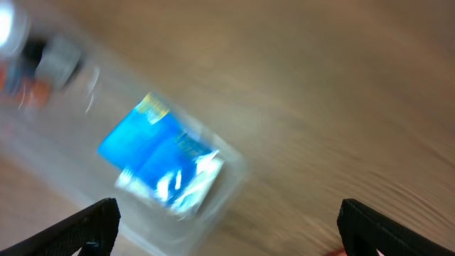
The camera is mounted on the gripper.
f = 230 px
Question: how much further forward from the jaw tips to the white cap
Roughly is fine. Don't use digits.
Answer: Eight inches

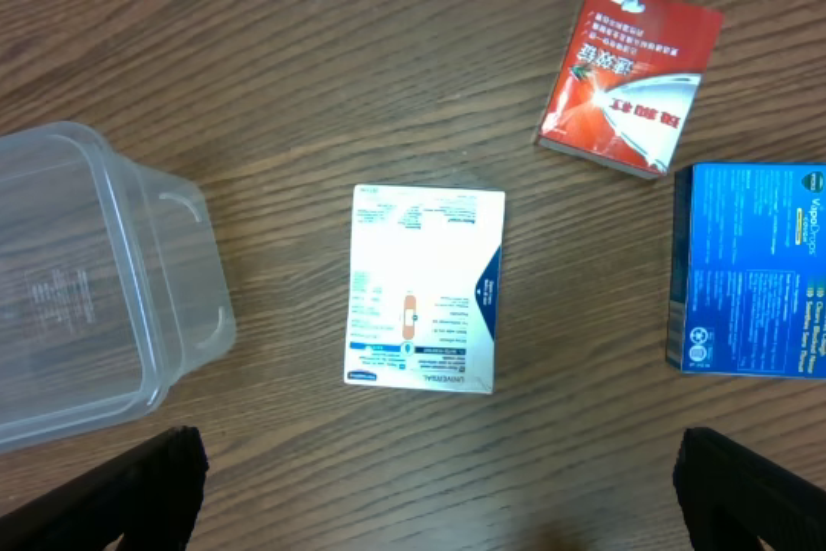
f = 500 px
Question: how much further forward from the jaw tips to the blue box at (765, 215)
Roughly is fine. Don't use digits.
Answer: Seven inches

